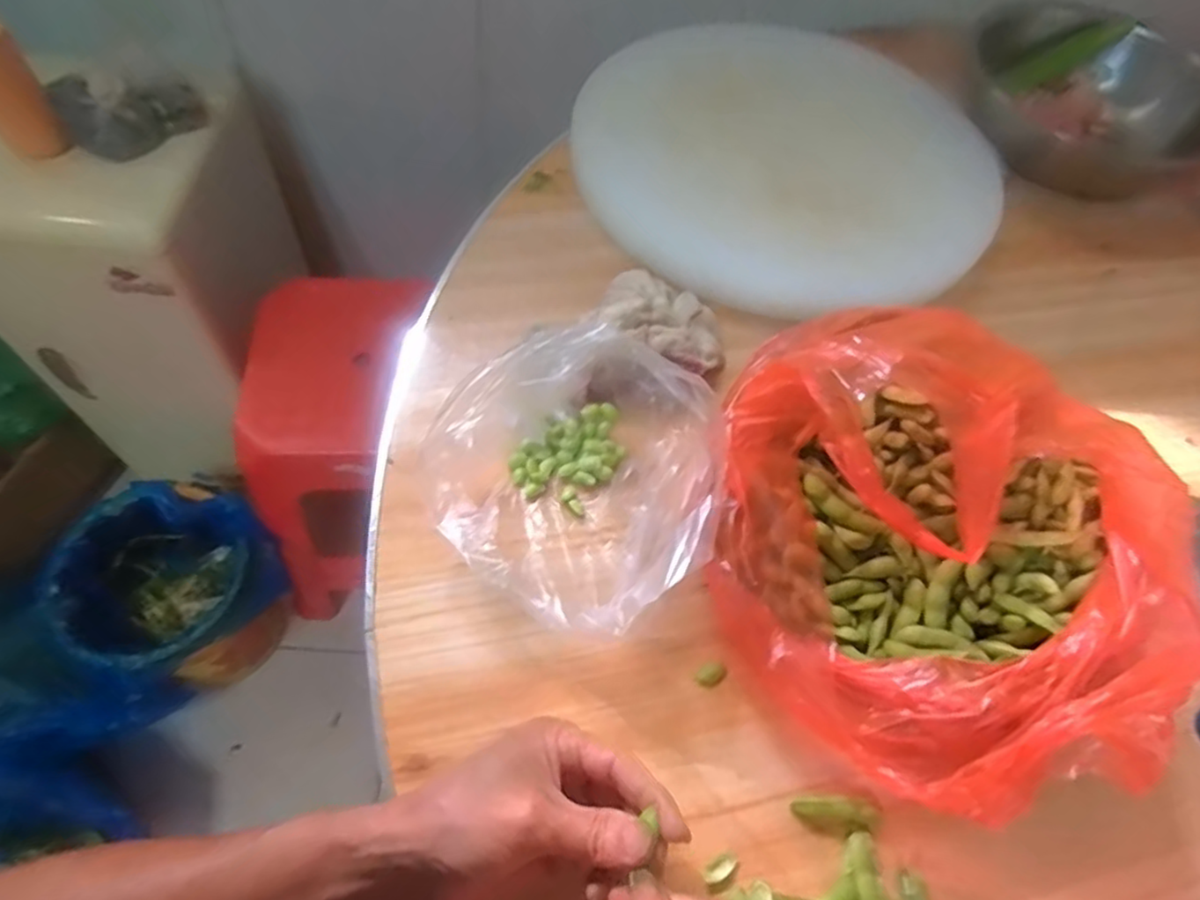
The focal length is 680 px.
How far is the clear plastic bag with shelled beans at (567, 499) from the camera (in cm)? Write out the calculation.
Opposite edges: (586, 319), (586, 633)
True size ≈ 20.4 cm
Apparent size = 633 - 319 = 314 px
Distance from the camera = focal length * true size / apparent size = 680 * 20.4 / 314 = 44.2 cm
